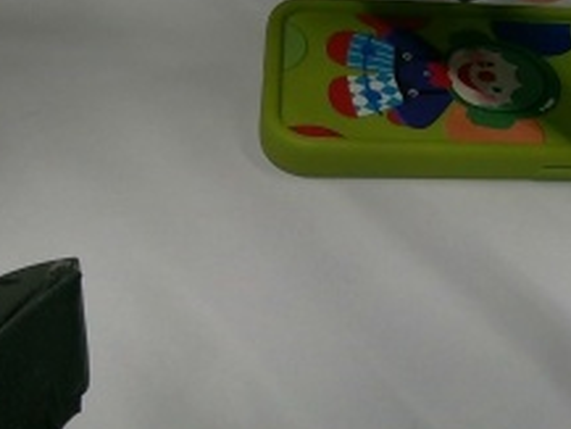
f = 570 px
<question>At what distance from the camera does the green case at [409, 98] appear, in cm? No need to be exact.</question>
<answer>Around 18 cm.</answer>
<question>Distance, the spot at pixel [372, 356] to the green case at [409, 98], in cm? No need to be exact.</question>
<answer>They're about 8 cm apart.</answer>
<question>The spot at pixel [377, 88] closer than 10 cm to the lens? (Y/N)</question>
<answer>N</answer>
